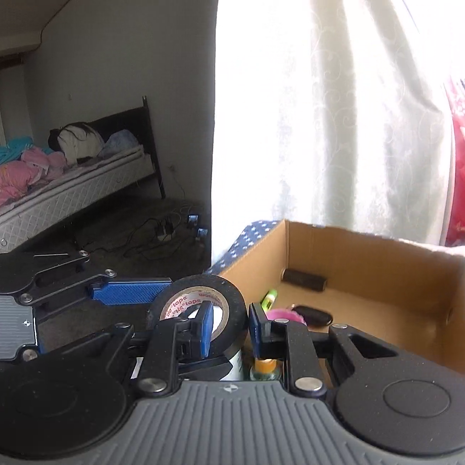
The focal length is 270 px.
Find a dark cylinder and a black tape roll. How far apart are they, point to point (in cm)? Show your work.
Dark cylinder: at (304, 280), depth ≈ 42.6 cm
Black tape roll: at (235, 307), depth ≈ 13.6 cm
Difference in the image plane ≈ 12.3 cm
Depth difference = 42.6 - 13.6 = 29.0 cm
Distance = sqrt(difference in the image plane^2 + depth difference^2) = sqrt(12.3^2 + 29.0^2) = 31.5 cm
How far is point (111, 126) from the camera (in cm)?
219.5
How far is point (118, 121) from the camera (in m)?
2.16
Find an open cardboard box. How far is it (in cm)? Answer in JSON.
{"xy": [412, 258], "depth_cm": 31.2}
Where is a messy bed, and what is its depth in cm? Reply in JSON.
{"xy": [36, 178], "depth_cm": 154.4}
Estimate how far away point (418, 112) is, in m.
0.76
